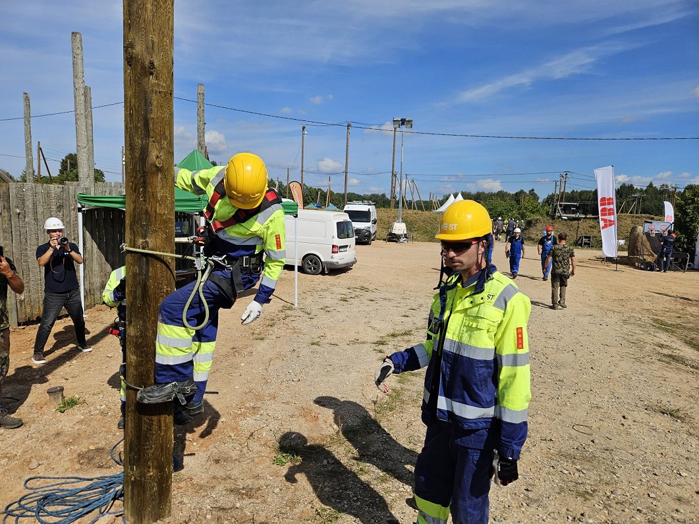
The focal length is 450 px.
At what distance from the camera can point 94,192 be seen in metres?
9.00

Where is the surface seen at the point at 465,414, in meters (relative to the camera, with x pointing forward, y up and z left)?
(2.27, -0.78, -0.59)

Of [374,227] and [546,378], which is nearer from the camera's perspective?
[546,378]

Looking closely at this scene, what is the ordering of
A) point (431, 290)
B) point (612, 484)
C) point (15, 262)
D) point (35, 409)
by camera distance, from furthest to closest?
point (431, 290) > point (15, 262) > point (35, 409) > point (612, 484)

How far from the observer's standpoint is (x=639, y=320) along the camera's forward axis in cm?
1045

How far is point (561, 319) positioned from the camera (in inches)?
392

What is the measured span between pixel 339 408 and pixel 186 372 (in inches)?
86.9

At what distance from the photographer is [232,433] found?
4.25 meters

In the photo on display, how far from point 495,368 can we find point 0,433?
448cm

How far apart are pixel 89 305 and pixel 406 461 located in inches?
296

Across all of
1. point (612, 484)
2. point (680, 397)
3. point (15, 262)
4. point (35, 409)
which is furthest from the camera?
point (15, 262)

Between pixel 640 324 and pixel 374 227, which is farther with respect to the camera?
pixel 374 227

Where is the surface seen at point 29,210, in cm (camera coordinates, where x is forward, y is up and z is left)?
(751, 86, 539)

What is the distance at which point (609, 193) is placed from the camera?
1586cm

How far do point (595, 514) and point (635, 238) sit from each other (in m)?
23.6

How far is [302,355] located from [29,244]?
5081 millimetres

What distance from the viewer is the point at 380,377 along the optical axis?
2.70 m

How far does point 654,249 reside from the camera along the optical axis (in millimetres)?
21906

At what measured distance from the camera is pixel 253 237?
368 centimetres

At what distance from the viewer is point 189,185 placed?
3.94 m

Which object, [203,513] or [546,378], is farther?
[546,378]

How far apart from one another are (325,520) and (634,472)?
281 centimetres

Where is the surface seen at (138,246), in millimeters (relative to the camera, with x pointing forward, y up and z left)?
(2609, 91, 1237)
